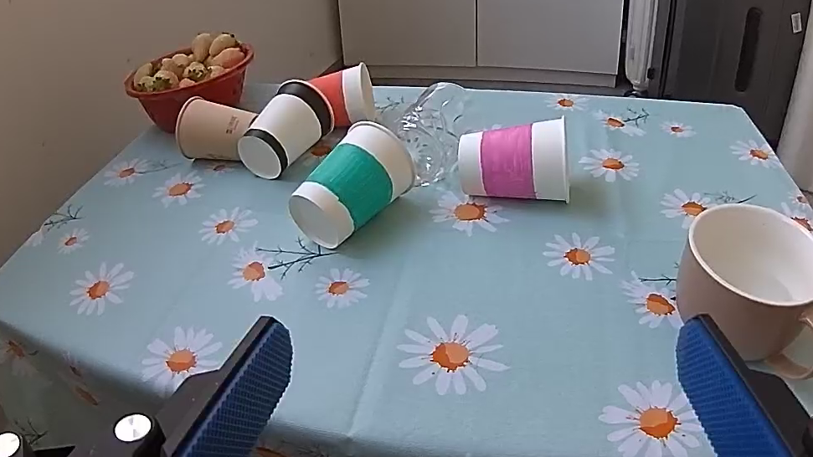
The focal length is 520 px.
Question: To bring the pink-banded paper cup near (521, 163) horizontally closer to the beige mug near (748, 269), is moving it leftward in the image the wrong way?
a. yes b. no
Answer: a. yes

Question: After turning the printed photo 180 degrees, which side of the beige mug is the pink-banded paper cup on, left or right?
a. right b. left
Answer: a. right

